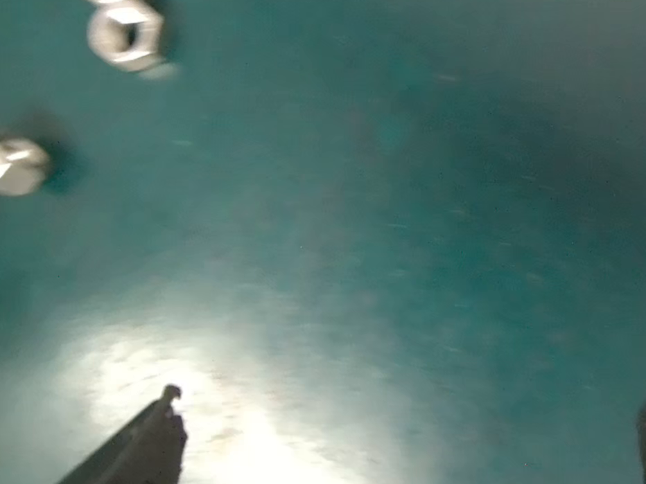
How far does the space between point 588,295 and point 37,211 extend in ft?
0.77

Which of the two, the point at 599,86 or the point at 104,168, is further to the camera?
the point at 104,168

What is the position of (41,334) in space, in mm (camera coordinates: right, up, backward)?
(-113, -33, -225)

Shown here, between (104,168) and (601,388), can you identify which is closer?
(601,388)

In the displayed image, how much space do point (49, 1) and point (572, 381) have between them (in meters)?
0.27

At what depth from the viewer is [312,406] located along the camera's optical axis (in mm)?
210

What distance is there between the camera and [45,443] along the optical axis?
228mm

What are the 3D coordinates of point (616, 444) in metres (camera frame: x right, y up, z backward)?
(0.122, -0.078, -0.191)

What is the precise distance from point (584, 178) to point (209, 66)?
16.8 cm

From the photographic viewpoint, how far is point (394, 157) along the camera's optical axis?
0.641ft

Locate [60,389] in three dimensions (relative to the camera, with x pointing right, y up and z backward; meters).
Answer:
(-0.104, -0.053, -0.226)

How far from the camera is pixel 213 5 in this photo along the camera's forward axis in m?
0.20

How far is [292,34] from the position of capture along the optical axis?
0.648 feet

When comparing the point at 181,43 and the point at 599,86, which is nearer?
the point at 599,86

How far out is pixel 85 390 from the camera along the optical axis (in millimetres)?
224

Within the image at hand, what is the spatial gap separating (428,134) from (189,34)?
0.11 meters

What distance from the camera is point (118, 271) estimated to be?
0.715ft

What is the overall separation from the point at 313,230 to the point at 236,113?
0.188 feet

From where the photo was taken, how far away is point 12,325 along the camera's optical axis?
0.23 meters

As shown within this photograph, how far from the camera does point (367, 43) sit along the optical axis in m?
0.19

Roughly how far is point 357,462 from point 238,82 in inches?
6.20
